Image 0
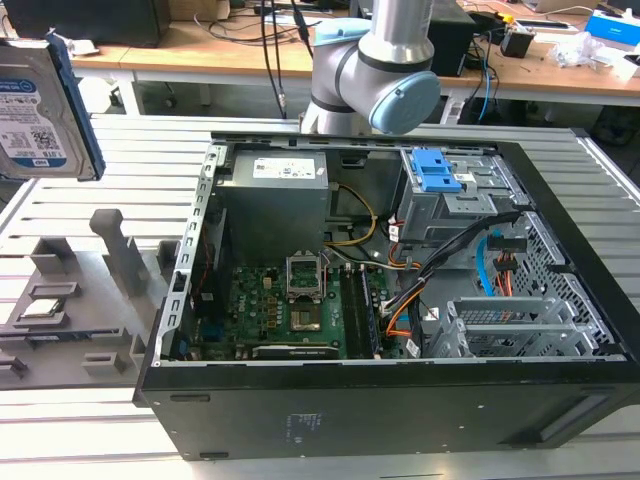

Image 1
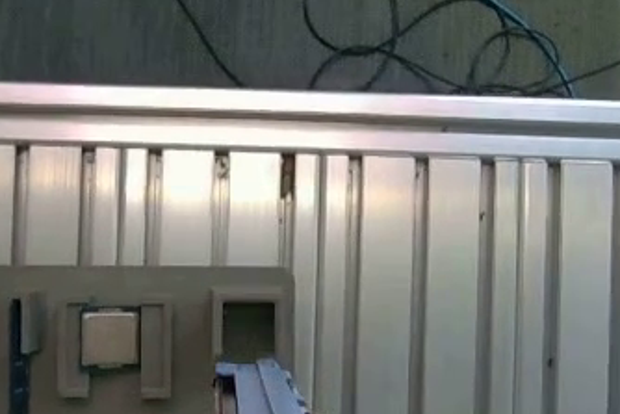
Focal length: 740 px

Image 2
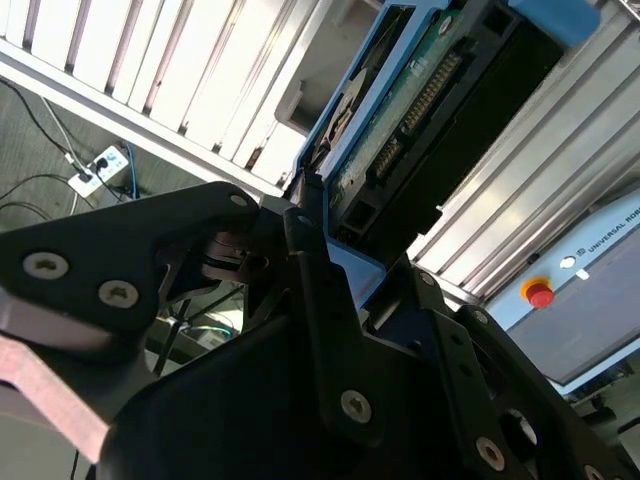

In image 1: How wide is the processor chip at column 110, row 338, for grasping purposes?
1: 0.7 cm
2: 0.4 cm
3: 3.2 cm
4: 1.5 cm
3
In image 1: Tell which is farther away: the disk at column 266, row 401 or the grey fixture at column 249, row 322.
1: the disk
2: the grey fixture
2
